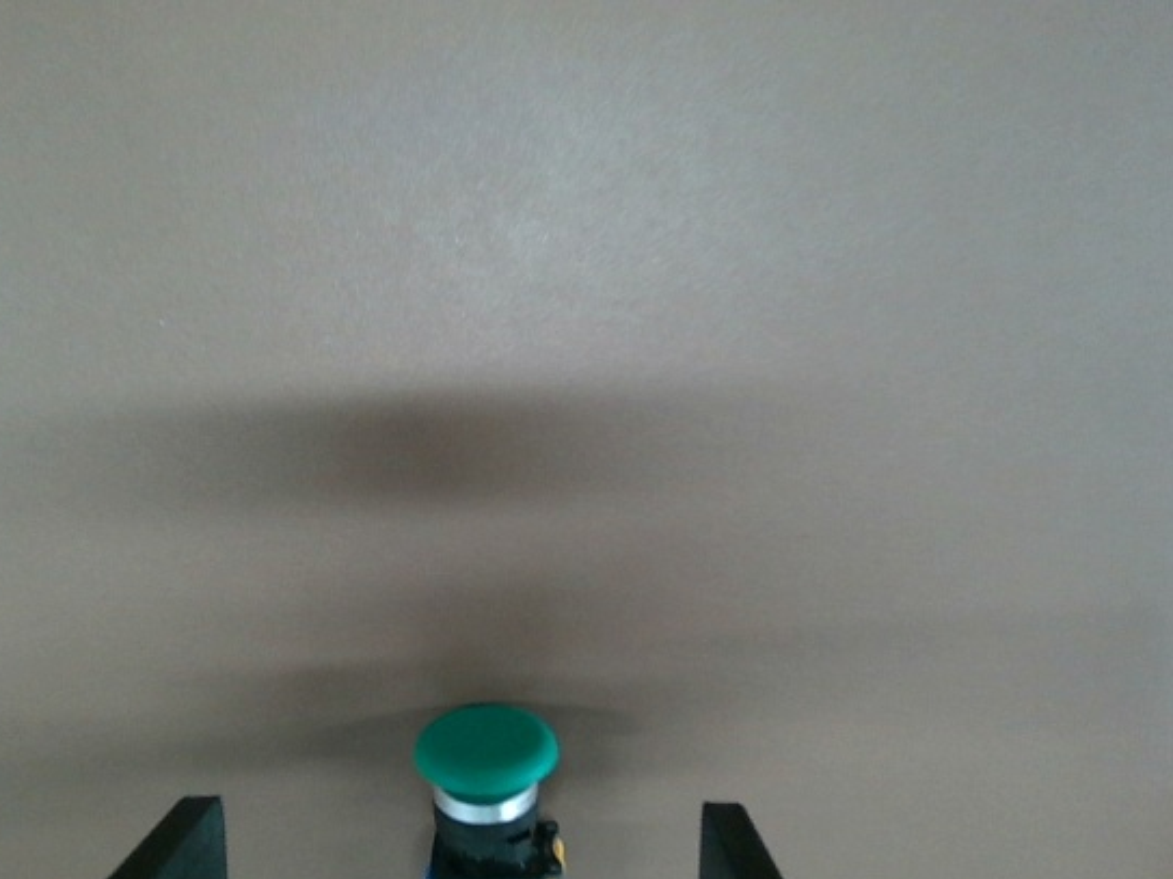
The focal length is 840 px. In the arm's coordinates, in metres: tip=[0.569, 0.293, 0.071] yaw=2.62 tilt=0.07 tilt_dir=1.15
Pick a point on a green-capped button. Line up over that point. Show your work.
Green-capped button: pixel (487, 750)
Going straight down, the gripper lands at: (483, 676)
Gap right in the picture ≈ 0.002 m
Gap up in the picture ≈ -0.013 m
Picture right, in the arm's axes = (cos(yaw), sin(yaw)) = (cos(2.62), sin(2.62)) = (-0.867, 0.498)
Picture up, in the arm's axes = (-sin(yaw), cos(yaw)) = (-0.498, -0.867)
Move = gap right × picture right + gap up × picture up = 0.002 × (-0.867, 0.498) + (-0.013) × (-0.498, -0.867) = (0.005, 0.012) m
Target = tip + move = (0.569, 0.293) + (0.005, 0.012) = (0.574, 0.305) m
Length of the move = √(0.005² + 0.012²) = 0.013 m
Already lined up (within 0.02 m)? 0.013 < 0.02, so yes
